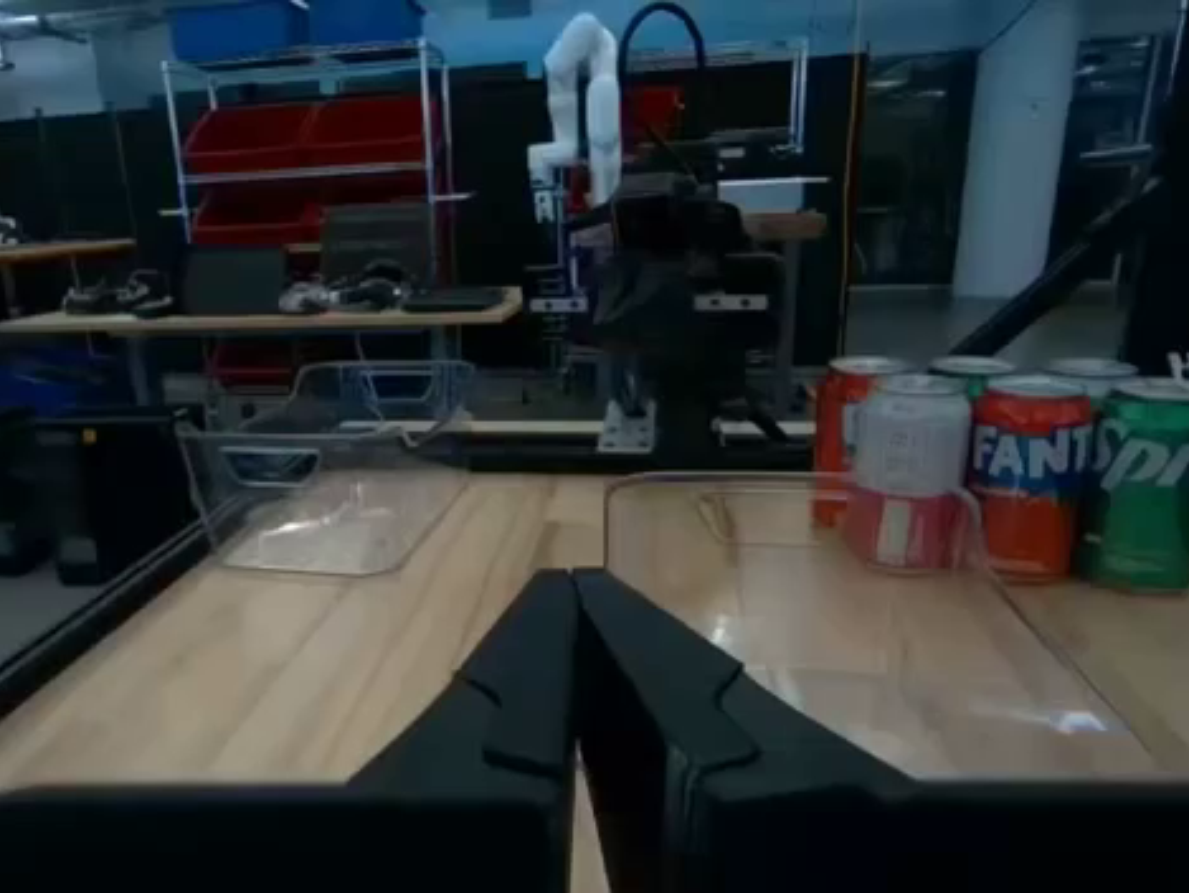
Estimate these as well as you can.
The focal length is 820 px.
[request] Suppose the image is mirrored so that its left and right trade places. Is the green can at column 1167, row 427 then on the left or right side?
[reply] Left
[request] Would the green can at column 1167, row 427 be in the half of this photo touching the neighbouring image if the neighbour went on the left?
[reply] No
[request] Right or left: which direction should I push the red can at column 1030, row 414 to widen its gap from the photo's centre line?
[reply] Right
